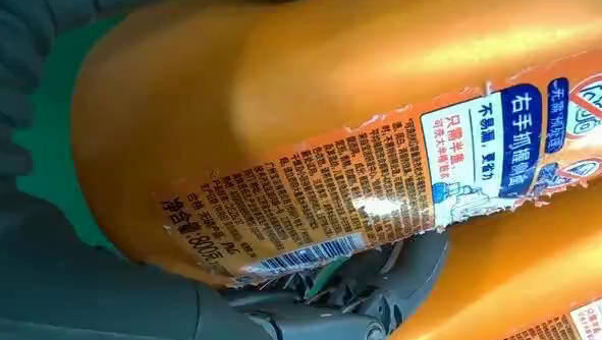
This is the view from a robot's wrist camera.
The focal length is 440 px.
| depth reading for pixel (434, 34) | 8.7 cm |
| straight-line distance pixel (272, 75) to pixel (434, 34) | 3.3 cm |
| depth of pixel (285, 59) | 9.1 cm |
